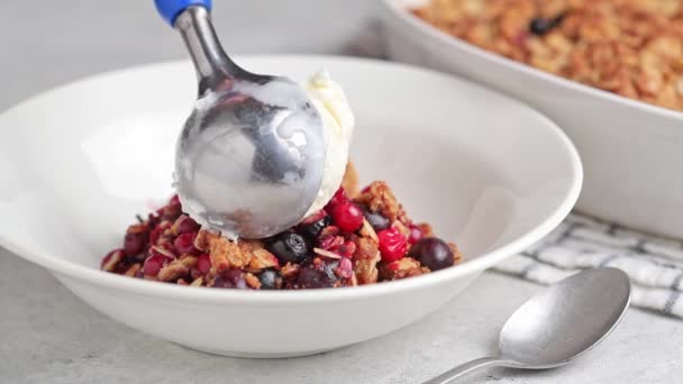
From where the picture was taken, the spoon bowl @ 565,319 is about 499 mm away.
The range from the camera to the vanilla ice cream scoop @ 333,133 is 494 mm.
Seen from the camera, the berry crumble dessert @ 287,254 lies at a depth of 485 mm.
The distance from the berry crumble dessert @ 287,254 to the vanilla ice cream scoop @ 333,133 is 47 mm.
The straight-line distance between the spot at pixel 483,190 and the spoon bowl @ 565,319 is 82 mm.
From where the picture was taken, the spot at pixel 638,45 is about 636 mm away.
The vector from the spot at pixel 92,204 to the spot at pixel 638,45 has a length of 260 mm.
The camera is separated from the spot at pixel 92,204 by 559 mm.
